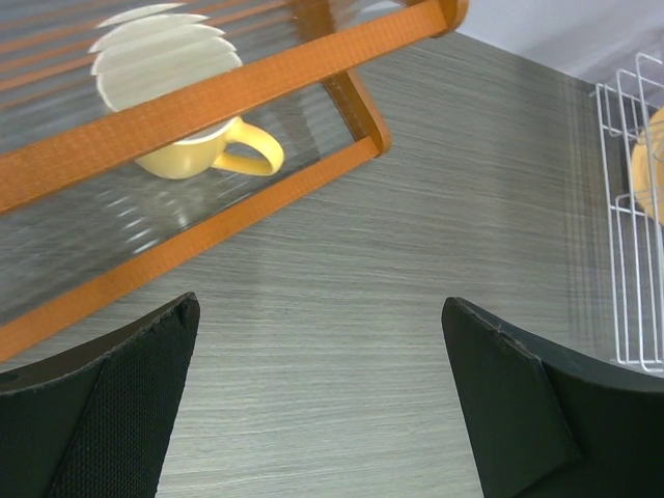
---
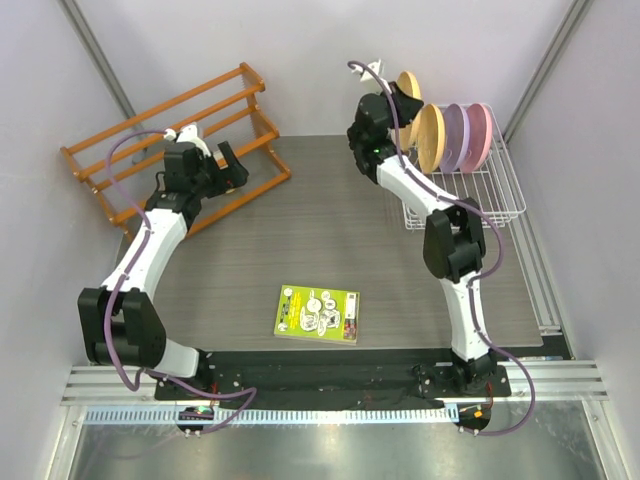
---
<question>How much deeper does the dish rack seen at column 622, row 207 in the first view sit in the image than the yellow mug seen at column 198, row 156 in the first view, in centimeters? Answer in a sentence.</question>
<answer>The distance from the camera to the dish rack seen at column 622, row 207 in the first view exceeds that to the yellow mug seen at column 198, row 156 in the first view by 29.7 cm.</answer>
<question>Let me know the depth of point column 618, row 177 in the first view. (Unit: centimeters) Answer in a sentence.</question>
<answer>From the lens, point column 618, row 177 in the first view is about 56.2 cm away.</answer>
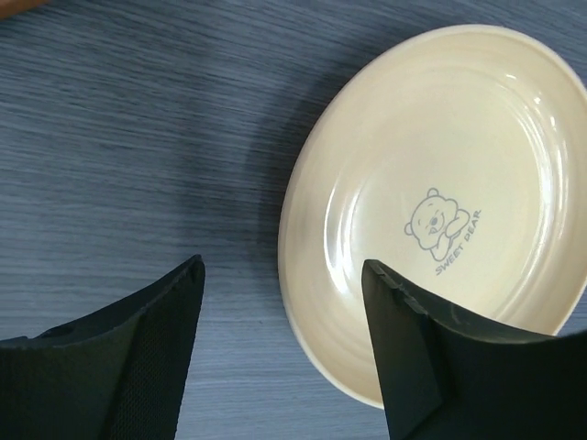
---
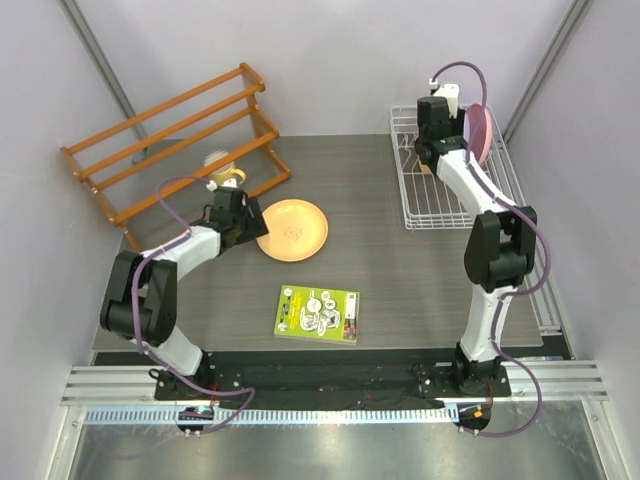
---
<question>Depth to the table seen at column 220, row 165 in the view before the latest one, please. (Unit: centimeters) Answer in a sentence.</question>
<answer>Measured from the camera, the table seen at column 220, row 165 in the view before the latest one is 16.4 cm away.</answer>
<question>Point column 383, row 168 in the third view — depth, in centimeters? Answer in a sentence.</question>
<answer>In camera coordinates, point column 383, row 168 in the third view has a depth of 17.9 cm.</answer>
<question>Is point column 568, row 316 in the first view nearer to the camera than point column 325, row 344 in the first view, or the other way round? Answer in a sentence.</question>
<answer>Of point column 325, row 344 in the first view and point column 568, row 316 in the first view, the camera is closer to point column 325, row 344 in the first view.</answer>
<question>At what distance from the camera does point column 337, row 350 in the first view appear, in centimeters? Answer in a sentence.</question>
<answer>Along the camera's viewing axis, point column 337, row 350 in the first view is 36.6 cm out.</answer>
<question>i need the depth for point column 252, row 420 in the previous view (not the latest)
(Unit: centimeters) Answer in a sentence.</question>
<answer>From where the picture was taken, point column 252, row 420 in the previous view (not the latest) is about 19.7 cm away.</answer>
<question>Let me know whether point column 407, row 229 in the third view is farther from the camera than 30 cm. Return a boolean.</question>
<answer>False</answer>
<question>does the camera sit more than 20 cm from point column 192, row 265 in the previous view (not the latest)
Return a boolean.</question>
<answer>False</answer>
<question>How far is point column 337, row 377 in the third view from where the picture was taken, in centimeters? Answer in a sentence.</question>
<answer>Seen from the camera, point column 337, row 377 in the third view lies at a depth of 16.9 cm.</answer>
